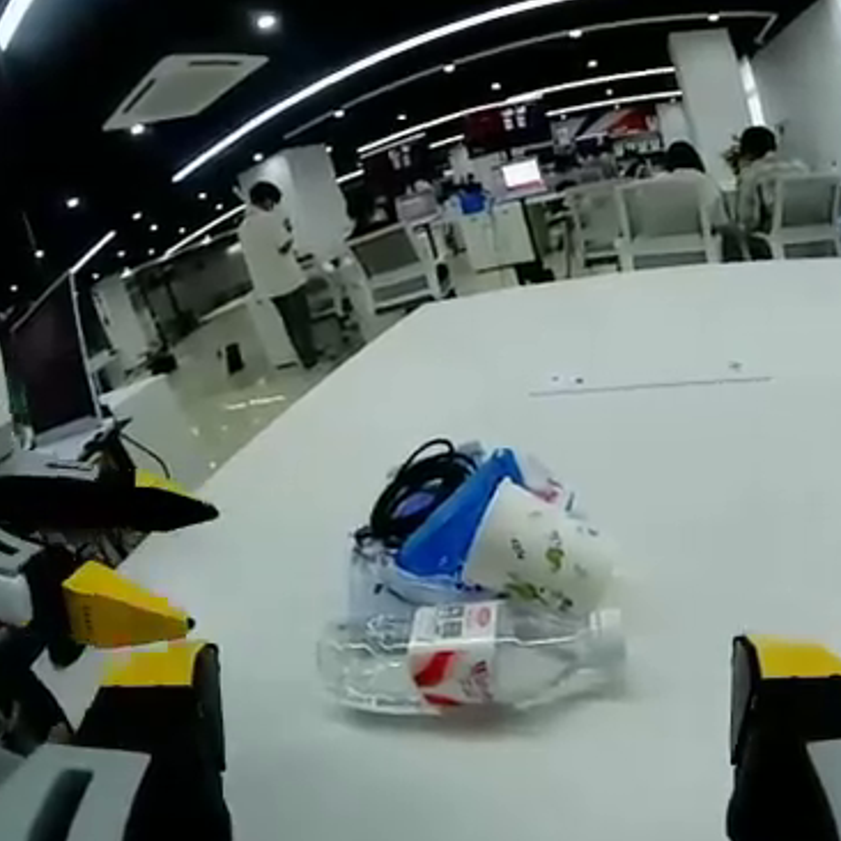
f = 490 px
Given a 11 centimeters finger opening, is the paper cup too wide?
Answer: No
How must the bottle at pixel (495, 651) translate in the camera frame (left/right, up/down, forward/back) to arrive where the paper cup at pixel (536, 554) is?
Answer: Right: 2.5 centimeters, up: 4.4 centimeters and forward: 3.4 centimeters
